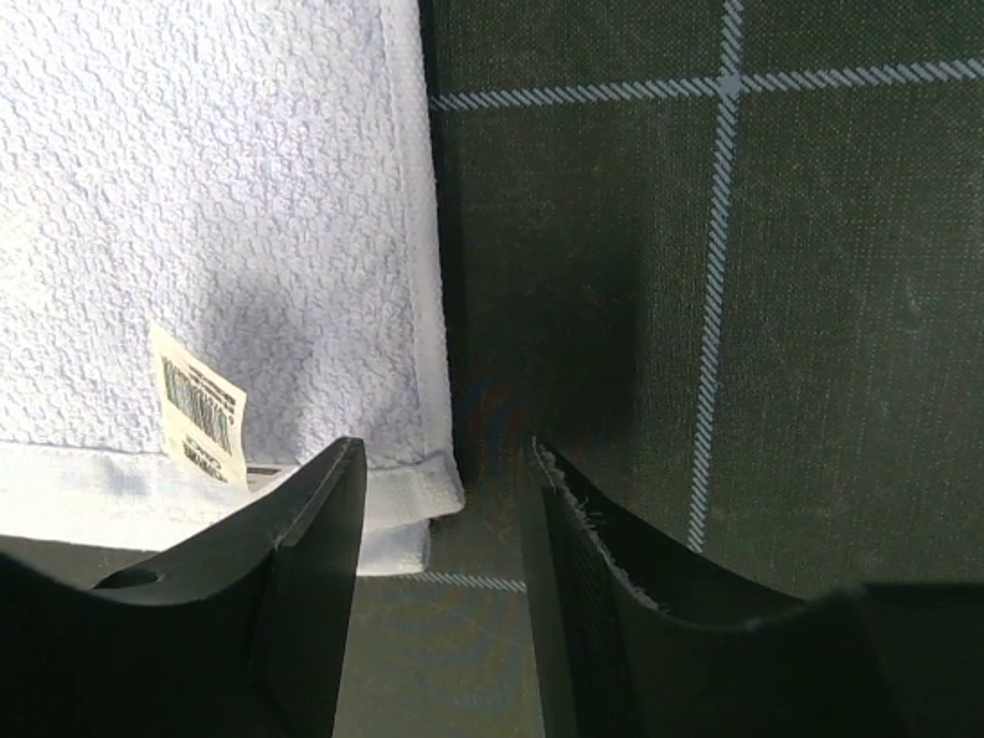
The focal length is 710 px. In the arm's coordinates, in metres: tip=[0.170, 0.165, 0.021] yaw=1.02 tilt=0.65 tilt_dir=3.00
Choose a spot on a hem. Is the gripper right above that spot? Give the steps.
Hem: pixel (414, 485)
Going straight down, the gripper lands at: (450, 449)
Error right in the image ≈ -0.006 m
Error up in the image ≈ -0.009 m
Image right, in the arm's axes = (cos(yaw), sin(yaw)) = (cos(1.02), sin(1.02)) = (0.523, 0.852)
Image up, in the arm's axes = (-sin(yaw), cos(yaw)) = (-0.852, 0.523)
Move = error right × image right + error up × image up = -0.006 × (0.523, 0.852) + (-0.009) × (-0.852, 0.523) = (0.005, -0.010) m
New position = tip + move = (0.170, 0.165) + (0.005, -0.010) = (0.175, 0.155) m
Distance to move = √(0.005² + (-0.010)²) = 0.011 m
Lined up (within 0.02 m)? 0.011 < 0.02, so yes
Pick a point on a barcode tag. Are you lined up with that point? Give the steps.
Barcode tag: pixel (200, 405)
Going straight down, the gripper lands at: (450, 449)
Error right in the image ≈ -0.053 m
Error up in the image ≈ 0.010 m
Image right, in the arm's axes = (cos(yaw), sin(yaw)) = (cos(1.02), sin(1.02)) = (0.523, 0.852)
Image up, in the arm's axes = (-sin(yaw), cos(yaw)) = (-0.852, 0.523)
Move = error right × image right + error up × image up = -0.053 × (0.523, 0.852) + 0.010 × (-0.852, 0.523) = (-0.036, -0.040) m
New position = tip + move = (0.170, 0.165) + (-0.036, -0.040) = (0.134, 0.125) m
Distance to move = √((-0.036)² + (-0.040)²) = 0.054 m
Lined up (within 0.02 m)? 0.054 ≥ 0.02, so no
